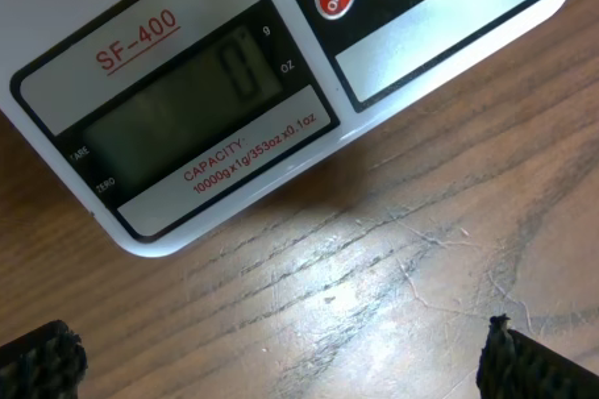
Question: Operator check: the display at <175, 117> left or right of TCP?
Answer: Left.

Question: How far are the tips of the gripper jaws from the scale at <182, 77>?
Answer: Roughly 7.3 centimeters.

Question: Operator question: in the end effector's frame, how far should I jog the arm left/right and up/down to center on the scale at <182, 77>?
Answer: Left 2.6 centimeters and up 5.2 centimeters.

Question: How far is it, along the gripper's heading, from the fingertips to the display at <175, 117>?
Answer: Roughly 4.2 centimeters.

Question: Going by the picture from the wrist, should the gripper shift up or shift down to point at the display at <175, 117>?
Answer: Up.

